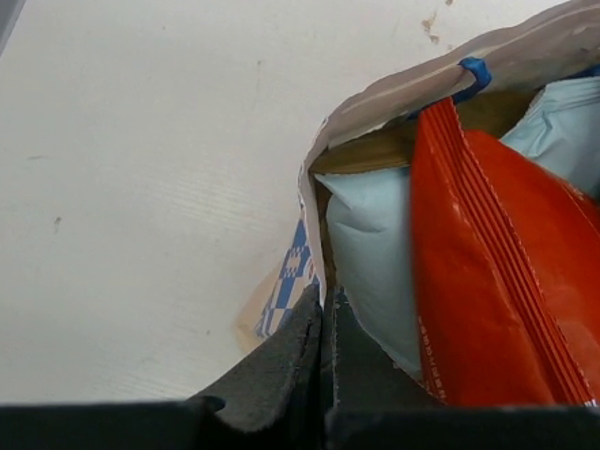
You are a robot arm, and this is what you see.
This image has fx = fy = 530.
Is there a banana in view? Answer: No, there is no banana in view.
At what distance from the camera does the spot at <504, 0> appear? Answer: 16.7 in
Give me the range from the camera to the spot at <335, 219>. Answer: 6.7 in
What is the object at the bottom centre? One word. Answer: Gripper
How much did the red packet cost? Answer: I can't tell the red packet's price from the photo.
For the log: distance between the spot at <520, 165> and the point at <377, 260>? Answer: 2.2 in
